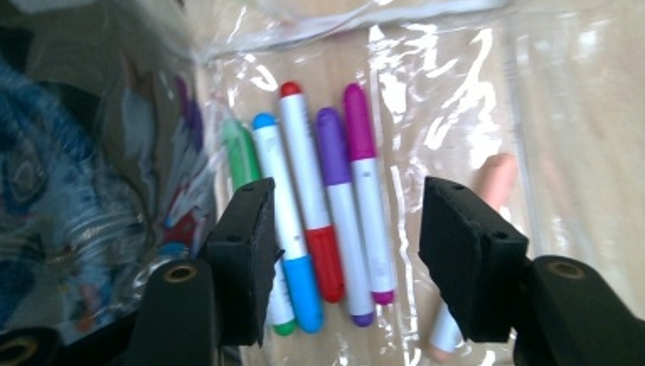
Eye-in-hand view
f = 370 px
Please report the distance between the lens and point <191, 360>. I'd say 4.9 centimeters.
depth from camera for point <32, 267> That's 21.7 centimeters.
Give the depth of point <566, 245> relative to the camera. Somewhere near 24.3 centimeters.
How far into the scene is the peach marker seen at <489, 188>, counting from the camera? Its depth is about 22.8 centimeters.
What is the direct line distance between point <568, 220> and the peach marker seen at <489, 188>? 6.4 centimeters or so.
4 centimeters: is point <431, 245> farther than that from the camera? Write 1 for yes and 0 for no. 1
